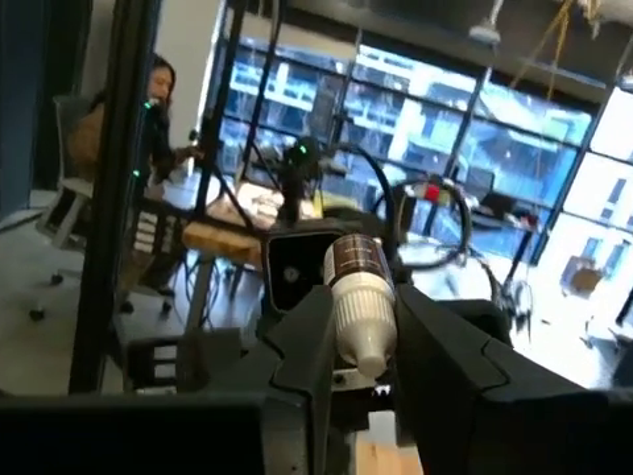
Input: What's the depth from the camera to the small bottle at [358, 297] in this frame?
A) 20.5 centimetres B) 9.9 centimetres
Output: B) 9.9 centimetres
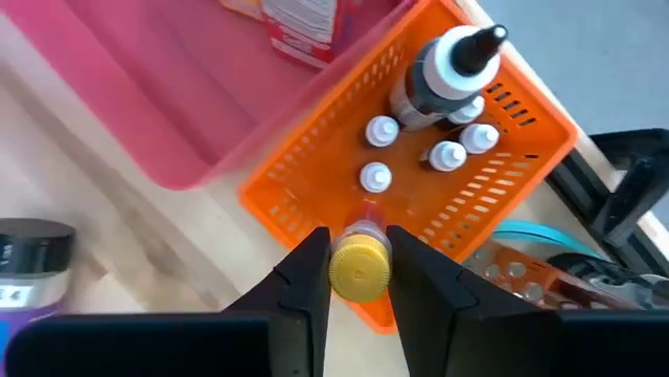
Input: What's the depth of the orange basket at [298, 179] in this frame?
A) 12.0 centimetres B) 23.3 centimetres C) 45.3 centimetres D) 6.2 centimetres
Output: B) 23.3 centimetres
